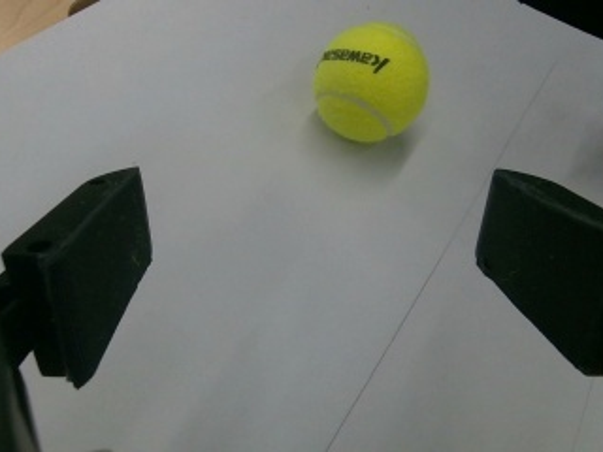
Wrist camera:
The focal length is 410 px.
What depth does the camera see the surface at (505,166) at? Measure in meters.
0.27 meters

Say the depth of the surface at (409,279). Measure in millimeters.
220 millimeters

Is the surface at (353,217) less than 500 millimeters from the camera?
yes

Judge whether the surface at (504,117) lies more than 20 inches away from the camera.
no

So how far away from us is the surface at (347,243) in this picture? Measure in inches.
9 inches

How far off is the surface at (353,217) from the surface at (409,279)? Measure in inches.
2 inches

